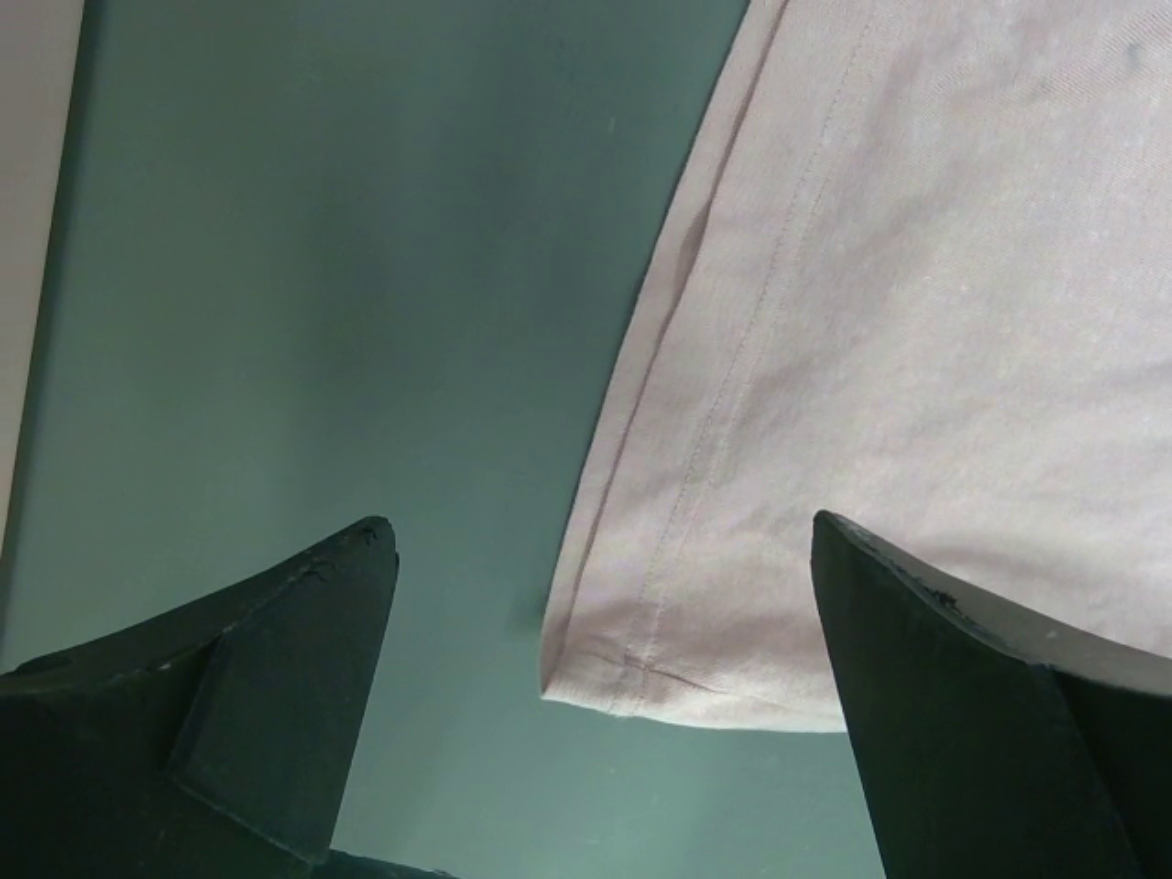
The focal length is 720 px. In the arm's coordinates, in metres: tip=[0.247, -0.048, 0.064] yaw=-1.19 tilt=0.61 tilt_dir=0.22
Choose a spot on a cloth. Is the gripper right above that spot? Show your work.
Cloth: at (901, 325)
Where the gripper would land: (581, 462)
Gap right in the picture ~ 0.086 m
Gap up in the picture ~ 0.037 m
Picture right, in the arm's axes = (cos(yaw), sin(yaw)) = (cos(-1.19), sin(-1.19)) = (0.372, -0.928)
Picture up, in the arm's axes = (-sin(yaw), cos(yaw)) = (0.928, 0.372)
Move = gap right * picture right + gap up * picture up = 0.086 * (0.372, -0.928) + 0.037 * (0.928, 0.372) = (0.066, -0.066) m
New position = tip + move = (0.247, -0.048) + (0.066, -0.066) = (0.313, -0.114) m
Distance to move = sqrt(0.066**2 + (-0.066)**2) = 0.093 m
Lined up (within 0.02 m)? 0.093 >= 0.02, so no
